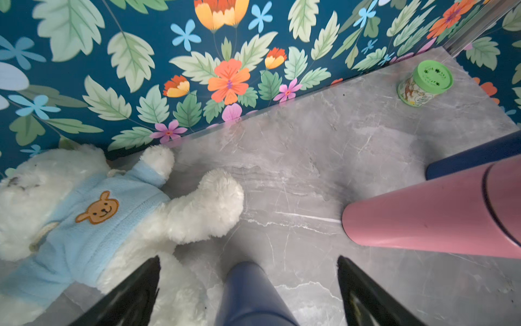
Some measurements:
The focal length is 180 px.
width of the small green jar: 61 millimetres.
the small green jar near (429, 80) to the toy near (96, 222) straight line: 580 millimetres.
